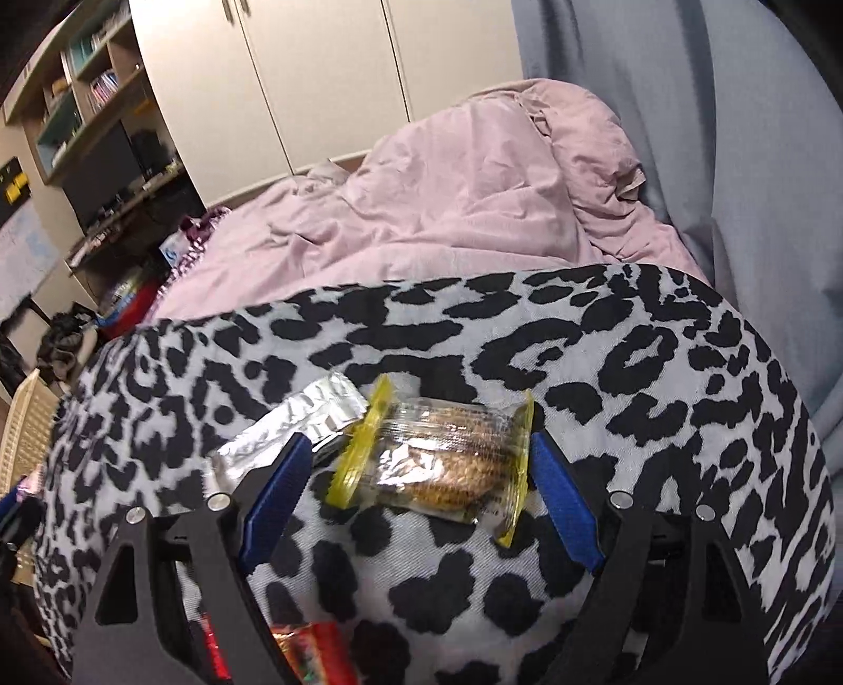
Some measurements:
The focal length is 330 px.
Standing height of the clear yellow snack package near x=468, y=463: 2.3 centimetres
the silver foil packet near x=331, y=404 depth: 13.8 centimetres
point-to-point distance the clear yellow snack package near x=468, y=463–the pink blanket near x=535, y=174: 53.6 centimetres
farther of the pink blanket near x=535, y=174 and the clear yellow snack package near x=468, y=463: The pink blanket
